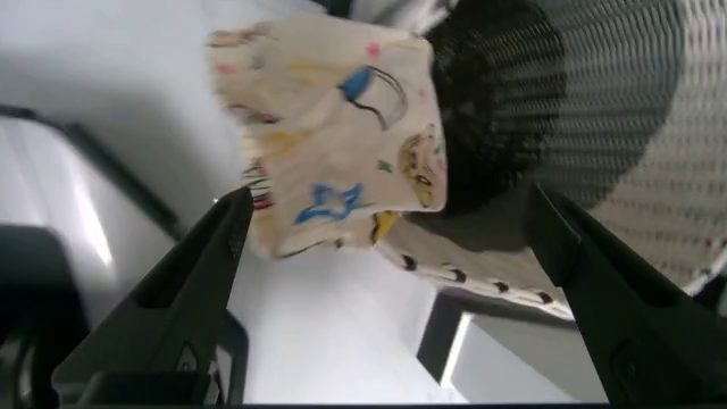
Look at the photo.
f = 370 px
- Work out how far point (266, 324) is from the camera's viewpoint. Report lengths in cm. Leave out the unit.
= 61
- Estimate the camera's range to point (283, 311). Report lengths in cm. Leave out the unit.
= 60
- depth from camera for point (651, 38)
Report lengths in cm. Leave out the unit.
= 44
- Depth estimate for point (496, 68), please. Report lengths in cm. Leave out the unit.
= 60
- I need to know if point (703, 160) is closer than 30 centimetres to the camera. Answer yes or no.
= no
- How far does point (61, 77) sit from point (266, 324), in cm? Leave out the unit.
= 46
